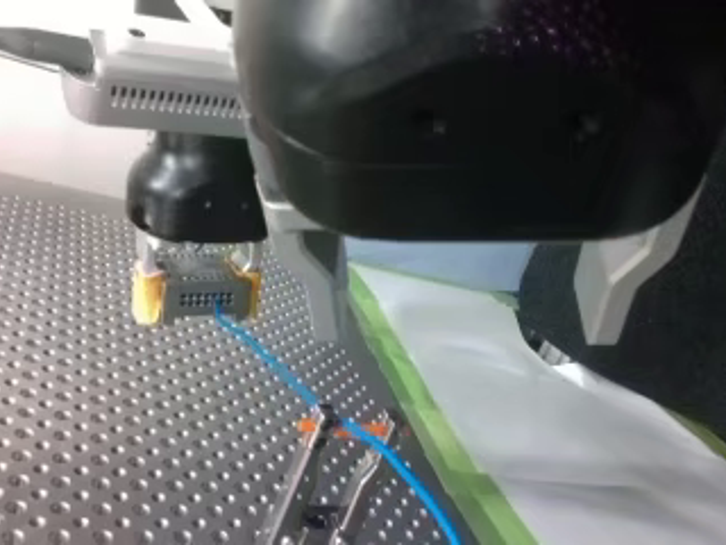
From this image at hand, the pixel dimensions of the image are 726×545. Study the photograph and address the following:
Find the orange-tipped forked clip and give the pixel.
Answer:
[343, 430]

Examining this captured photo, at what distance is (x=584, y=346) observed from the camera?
88.1 cm

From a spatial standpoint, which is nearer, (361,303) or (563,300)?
(361,303)

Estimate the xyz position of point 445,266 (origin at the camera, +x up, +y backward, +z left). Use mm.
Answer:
(9, -1015, -123)

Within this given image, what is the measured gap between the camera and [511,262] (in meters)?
1.058

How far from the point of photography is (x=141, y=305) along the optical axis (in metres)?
0.367

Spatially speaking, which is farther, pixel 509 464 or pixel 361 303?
pixel 361 303

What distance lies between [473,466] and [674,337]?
41.3cm

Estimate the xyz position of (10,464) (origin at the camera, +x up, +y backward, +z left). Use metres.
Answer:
(-0.103, -0.382, 0.188)

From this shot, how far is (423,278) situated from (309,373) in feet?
1.379

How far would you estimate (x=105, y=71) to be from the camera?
0.245 meters

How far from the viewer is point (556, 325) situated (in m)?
0.920

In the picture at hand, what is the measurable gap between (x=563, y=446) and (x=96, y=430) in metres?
0.412

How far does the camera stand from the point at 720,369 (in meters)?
0.791

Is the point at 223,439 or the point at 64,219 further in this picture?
the point at 64,219

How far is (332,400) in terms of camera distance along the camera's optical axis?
55.5cm

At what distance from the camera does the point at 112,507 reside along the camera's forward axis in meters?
0.377

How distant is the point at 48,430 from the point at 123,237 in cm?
32.4
